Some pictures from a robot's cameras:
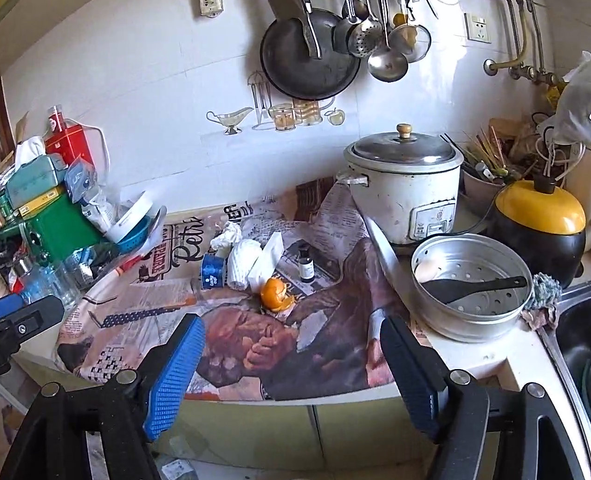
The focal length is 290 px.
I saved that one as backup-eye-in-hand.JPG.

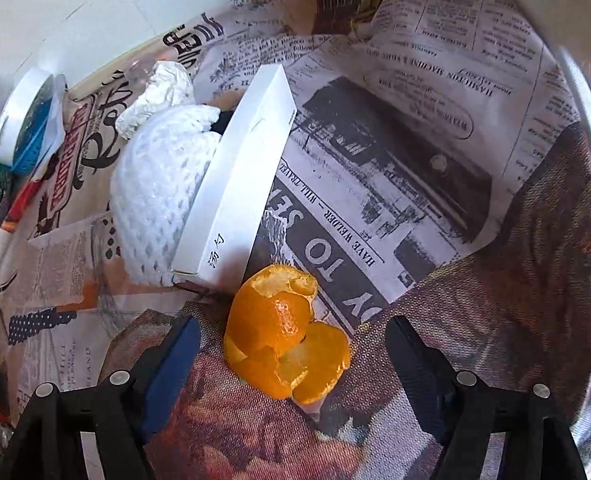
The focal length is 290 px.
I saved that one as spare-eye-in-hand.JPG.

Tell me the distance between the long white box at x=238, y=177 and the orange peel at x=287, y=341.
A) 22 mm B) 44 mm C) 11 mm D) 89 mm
D)
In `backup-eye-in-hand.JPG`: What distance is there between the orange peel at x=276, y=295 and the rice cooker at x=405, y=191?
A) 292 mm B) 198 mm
A)
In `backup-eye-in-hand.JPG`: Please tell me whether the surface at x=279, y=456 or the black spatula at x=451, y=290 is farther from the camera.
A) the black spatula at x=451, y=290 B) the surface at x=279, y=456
B)
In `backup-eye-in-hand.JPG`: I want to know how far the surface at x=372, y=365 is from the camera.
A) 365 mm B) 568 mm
A)
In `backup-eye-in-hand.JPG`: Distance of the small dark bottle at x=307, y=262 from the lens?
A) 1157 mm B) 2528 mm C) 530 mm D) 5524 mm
C)
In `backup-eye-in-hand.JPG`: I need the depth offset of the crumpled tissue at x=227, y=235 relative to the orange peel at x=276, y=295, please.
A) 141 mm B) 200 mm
B)
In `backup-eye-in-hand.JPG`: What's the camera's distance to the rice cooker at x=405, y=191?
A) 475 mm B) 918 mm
A)
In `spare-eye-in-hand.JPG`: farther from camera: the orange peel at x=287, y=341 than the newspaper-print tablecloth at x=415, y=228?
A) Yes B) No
B)
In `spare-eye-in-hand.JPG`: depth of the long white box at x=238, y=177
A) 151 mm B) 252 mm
A)
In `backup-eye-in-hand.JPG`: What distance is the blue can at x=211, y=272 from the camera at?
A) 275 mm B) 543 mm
B)
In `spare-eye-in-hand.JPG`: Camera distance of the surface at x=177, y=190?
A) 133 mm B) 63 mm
A)
